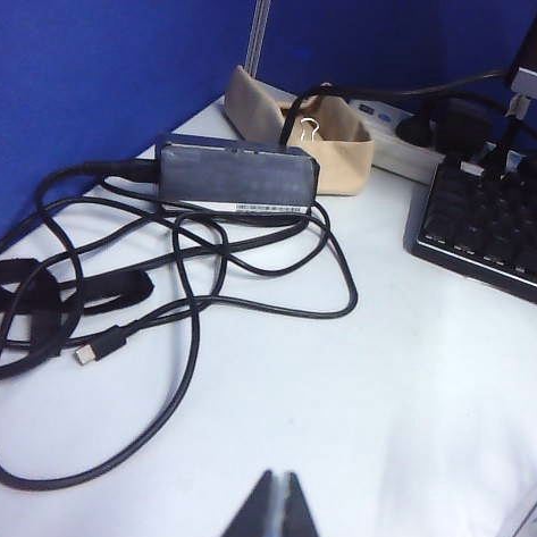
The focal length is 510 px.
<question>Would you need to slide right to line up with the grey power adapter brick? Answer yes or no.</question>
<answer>no</answer>
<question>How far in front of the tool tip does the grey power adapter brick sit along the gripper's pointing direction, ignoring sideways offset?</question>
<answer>~27.8 cm</answer>
